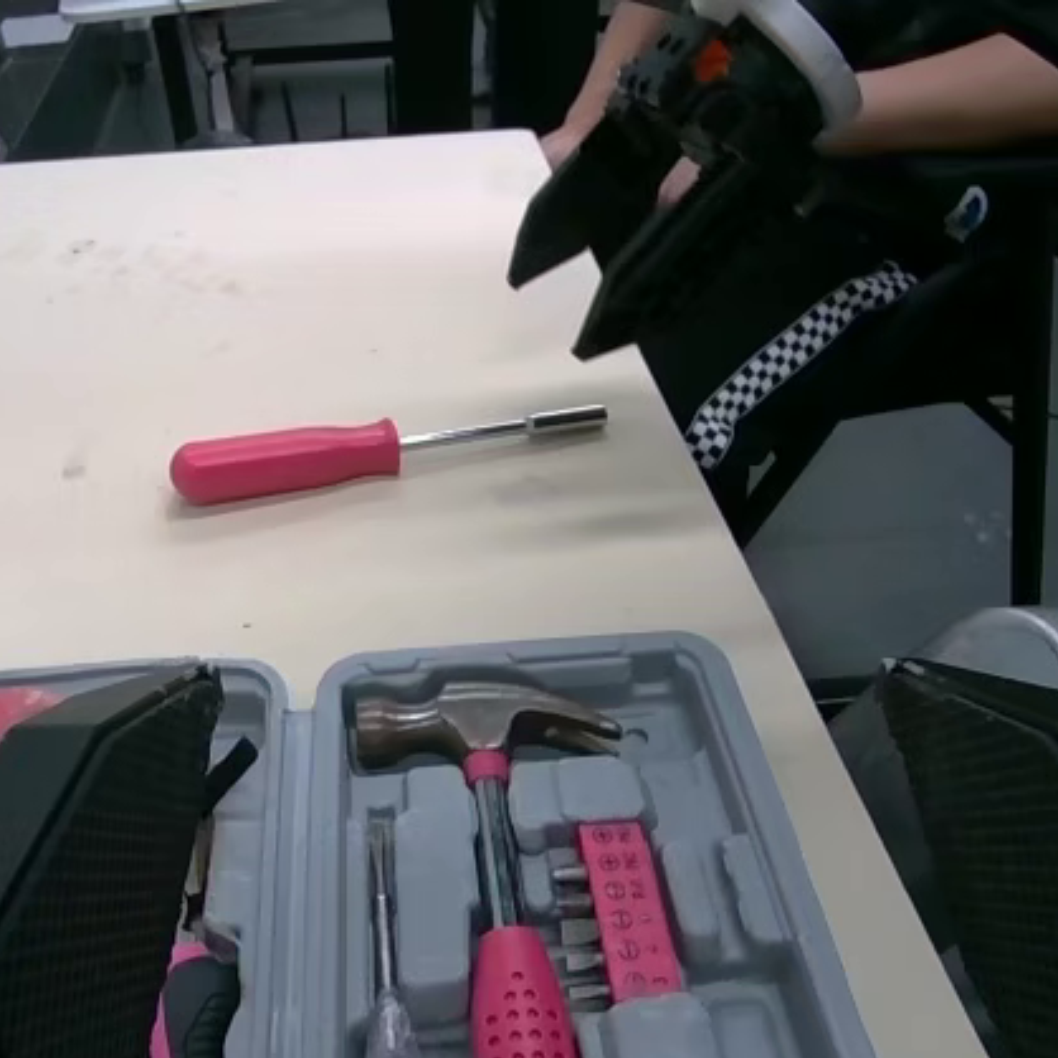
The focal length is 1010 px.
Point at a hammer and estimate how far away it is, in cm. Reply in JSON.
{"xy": [469, 722], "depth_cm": 27.6}
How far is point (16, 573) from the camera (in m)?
0.359
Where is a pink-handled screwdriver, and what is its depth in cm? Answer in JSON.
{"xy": [312, 456], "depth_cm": 38.0}
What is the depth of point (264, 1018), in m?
0.215
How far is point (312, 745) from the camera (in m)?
0.272
